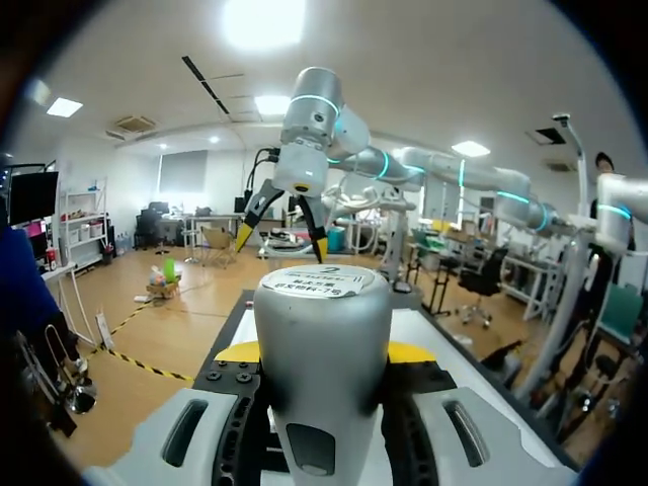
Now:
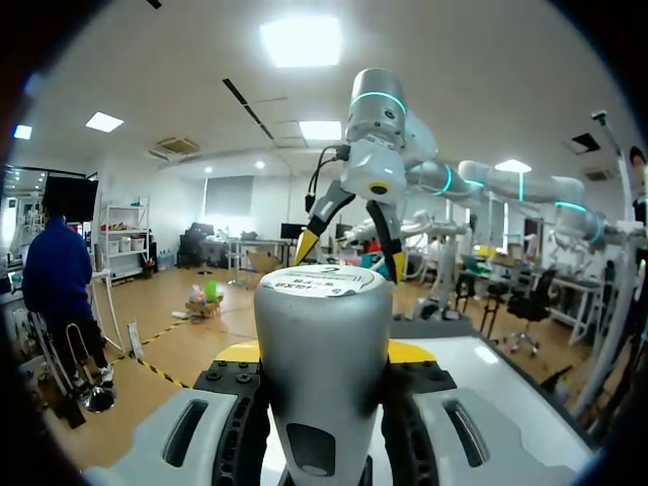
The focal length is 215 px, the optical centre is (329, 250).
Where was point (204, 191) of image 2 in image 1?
[158, 168]
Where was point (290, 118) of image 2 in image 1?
[246, 94]
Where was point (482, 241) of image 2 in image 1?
[435, 216]
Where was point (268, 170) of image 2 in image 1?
[222, 144]
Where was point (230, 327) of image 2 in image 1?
[190, 306]
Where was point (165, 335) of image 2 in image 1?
[130, 321]
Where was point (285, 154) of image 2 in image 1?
[239, 128]
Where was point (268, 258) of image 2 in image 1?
[222, 234]
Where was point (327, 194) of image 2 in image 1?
[261, 191]
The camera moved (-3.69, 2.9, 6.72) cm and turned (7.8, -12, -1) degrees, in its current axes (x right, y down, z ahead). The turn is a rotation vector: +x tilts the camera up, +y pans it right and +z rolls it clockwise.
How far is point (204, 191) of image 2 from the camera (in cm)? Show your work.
Same point in image 1: (158, 168)
Lens distortion: too large to triangulate
Estimated depth ~ 492.7 cm
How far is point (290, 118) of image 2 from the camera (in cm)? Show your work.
Same point in image 1: (246, 94)
Lens distortion: too large to triangulate
Estimated depth ~ 256.3 cm
